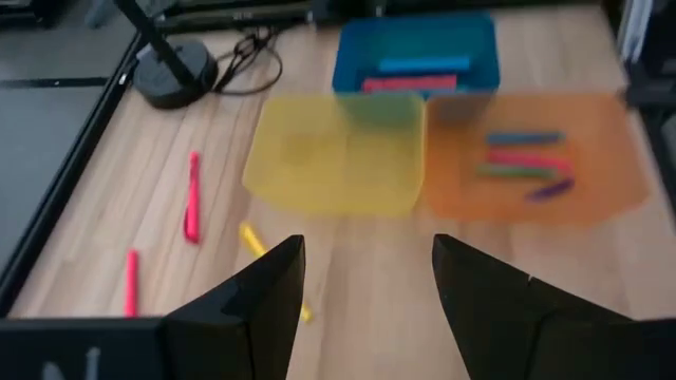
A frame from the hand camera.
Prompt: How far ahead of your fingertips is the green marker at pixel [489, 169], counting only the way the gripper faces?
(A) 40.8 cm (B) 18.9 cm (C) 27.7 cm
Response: (C) 27.7 cm

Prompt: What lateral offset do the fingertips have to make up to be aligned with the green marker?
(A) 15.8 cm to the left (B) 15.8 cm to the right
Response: (B) 15.8 cm to the right

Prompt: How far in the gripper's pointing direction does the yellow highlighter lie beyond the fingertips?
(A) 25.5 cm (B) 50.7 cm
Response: (A) 25.5 cm

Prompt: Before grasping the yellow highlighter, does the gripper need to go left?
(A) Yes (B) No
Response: (A) Yes

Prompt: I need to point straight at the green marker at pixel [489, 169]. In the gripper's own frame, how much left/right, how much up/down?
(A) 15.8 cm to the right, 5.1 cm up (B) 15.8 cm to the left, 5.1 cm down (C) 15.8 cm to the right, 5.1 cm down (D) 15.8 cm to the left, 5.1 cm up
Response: (C) 15.8 cm to the right, 5.1 cm down

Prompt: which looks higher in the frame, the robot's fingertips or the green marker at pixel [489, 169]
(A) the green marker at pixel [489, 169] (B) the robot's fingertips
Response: (A) the green marker at pixel [489, 169]

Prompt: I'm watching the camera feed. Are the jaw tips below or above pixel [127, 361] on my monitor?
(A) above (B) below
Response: (A) above

